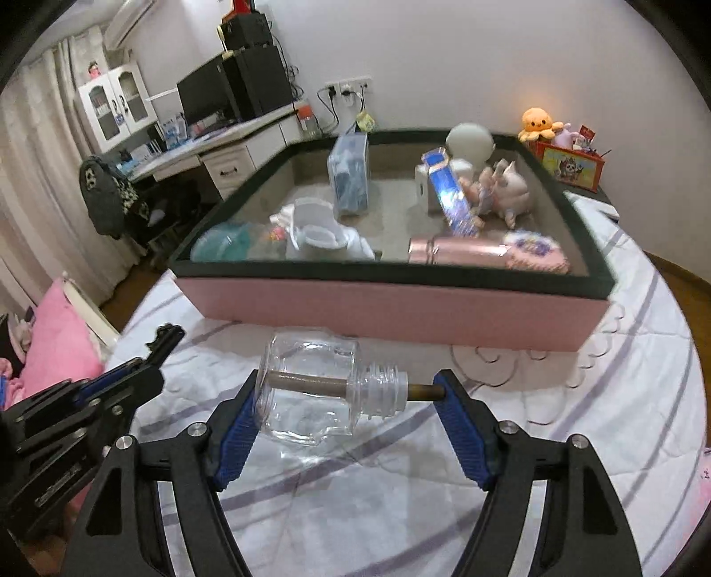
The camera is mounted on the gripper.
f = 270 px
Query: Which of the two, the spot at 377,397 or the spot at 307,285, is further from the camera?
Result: The spot at 307,285.
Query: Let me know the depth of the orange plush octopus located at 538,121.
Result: 26.4 inches.
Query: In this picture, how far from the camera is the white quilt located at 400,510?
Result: 3.8 inches.
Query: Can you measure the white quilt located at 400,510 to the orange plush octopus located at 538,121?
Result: 46.7 inches.
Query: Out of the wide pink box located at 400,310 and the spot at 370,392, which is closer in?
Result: The spot at 370,392.
